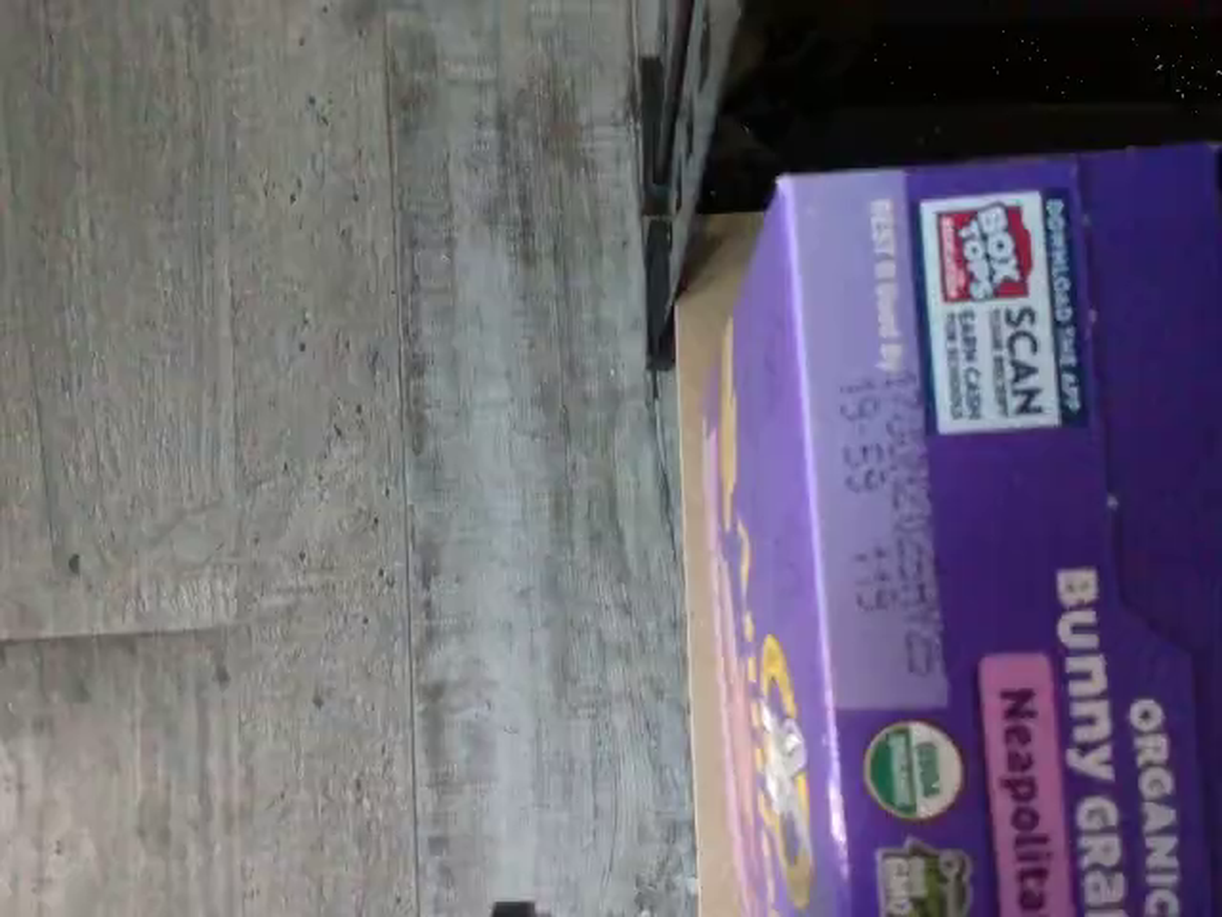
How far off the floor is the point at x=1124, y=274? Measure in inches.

Its height is 10.9 inches.

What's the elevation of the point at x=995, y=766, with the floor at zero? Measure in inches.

Its height is 10.8 inches.

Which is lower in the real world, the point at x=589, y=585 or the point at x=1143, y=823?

It's the point at x=589, y=585.

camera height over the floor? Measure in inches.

The camera is at 15.5 inches.

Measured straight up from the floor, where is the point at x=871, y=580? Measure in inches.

Its height is 10.8 inches.

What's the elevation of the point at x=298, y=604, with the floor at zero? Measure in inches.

Its height is 0.0 inches.

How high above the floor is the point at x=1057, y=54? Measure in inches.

It's 5.2 inches up.

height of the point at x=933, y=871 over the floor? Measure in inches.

It's 10.8 inches up.

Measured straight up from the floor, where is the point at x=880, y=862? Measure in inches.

Its height is 10.7 inches.

